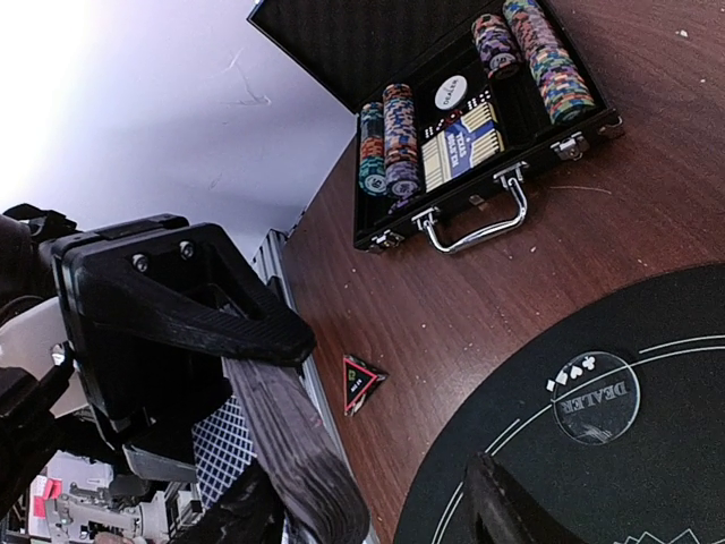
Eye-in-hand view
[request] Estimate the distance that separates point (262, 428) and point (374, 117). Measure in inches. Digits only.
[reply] 17.3
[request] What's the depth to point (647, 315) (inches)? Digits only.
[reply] 7.9
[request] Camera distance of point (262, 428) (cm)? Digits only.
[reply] 7.7
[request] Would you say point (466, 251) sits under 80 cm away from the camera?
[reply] yep
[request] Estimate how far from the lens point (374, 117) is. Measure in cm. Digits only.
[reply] 45.3
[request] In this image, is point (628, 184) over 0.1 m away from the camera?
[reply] yep
